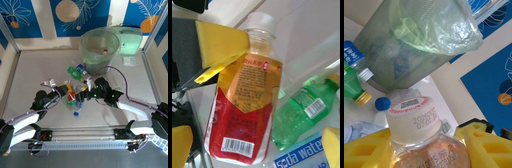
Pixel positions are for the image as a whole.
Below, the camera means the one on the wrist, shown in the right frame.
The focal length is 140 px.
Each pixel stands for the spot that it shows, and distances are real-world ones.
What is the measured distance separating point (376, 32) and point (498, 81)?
0.638m

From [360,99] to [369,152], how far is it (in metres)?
0.211

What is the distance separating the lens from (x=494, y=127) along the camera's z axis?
2.260ft

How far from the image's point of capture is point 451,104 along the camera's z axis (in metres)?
0.819

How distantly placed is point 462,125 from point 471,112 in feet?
1.956

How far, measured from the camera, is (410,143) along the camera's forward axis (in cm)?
6.9

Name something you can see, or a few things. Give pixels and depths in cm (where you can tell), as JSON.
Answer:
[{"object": "mesh bin", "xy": [403, 59]}, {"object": "white-capped bottle", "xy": [413, 117], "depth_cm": 6.9}]

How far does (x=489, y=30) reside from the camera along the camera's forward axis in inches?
30.63

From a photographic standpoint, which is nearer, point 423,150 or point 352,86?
point 423,150

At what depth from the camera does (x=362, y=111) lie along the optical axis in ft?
0.958

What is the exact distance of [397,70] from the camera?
13.35 inches

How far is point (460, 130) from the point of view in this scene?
18.8cm

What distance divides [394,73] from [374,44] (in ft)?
0.273

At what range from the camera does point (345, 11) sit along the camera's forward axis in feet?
1.560

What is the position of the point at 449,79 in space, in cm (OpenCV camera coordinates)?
(13.3, -3.1, 85.2)

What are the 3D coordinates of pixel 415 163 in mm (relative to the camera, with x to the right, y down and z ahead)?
(-6, 40, 68)

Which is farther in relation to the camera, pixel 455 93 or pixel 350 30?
pixel 455 93

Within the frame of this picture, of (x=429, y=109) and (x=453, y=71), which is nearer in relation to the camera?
(x=429, y=109)
